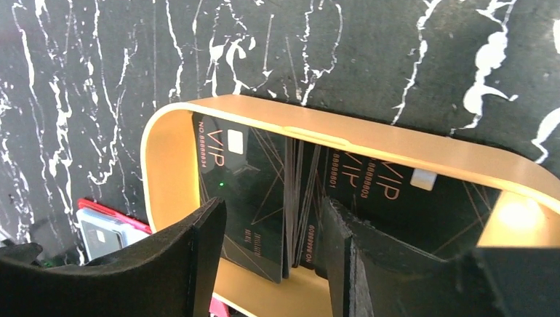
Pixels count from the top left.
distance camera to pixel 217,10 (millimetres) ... 164
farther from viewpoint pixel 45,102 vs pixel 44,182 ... pixel 44,182
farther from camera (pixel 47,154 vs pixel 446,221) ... pixel 47,154
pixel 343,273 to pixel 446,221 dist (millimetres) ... 67
